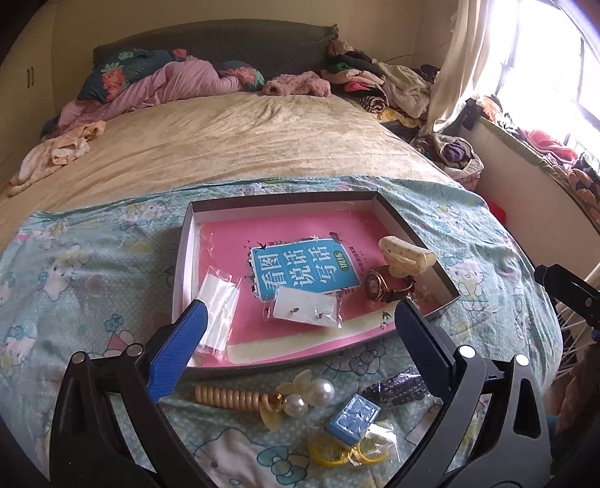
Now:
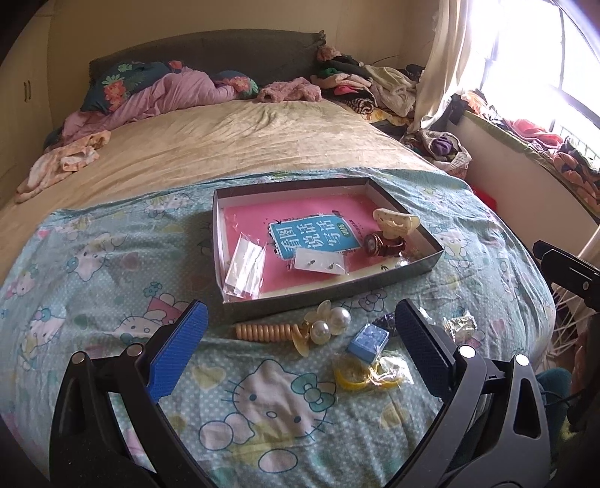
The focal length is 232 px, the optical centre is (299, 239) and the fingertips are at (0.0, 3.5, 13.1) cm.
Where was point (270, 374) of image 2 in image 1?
[235, 444]
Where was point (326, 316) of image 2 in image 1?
[305, 388]
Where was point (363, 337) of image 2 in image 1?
[348, 416]
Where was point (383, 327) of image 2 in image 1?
[374, 400]
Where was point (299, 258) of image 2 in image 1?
[281, 302]
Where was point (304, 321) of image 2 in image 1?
[276, 392]
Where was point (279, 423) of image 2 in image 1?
out of view
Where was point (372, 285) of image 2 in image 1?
[368, 341]
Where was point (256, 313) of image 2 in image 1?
[220, 375]
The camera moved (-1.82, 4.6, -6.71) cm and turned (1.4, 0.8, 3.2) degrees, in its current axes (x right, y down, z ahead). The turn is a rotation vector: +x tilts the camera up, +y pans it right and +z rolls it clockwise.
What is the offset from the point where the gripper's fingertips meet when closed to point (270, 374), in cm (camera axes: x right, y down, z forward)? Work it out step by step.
Match in image 1: (235, 444)
Lens distortion: too large to triangulate
Depth ≈ 19.1 cm
Right of the camera ≈ -2.7 cm
Down from the camera ≈ 12.8 cm
Offset = (right, down, depth) - fingertips = (-2.7, 12.8, 19.1) - (0.0, 3.5, 13.1) = (-2.7, 9.3, 6.0) cm
Between the fingers? no
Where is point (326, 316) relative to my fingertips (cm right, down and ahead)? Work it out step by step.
Match in image 1: (305, 388)
Lens distortion: too large to triangulate
Depth ≈ 21.6 cm
Right of the camera ≈ 2.7 cm
Down from the camera ≈ 7.5 cm
Offset = (right, down, depth) - fingertips = (2.7, 7.5, 21.6) - (0.0, 3.5, 13.1) = (2.7, 4.0, 8.5) cm
Between the fingers? no
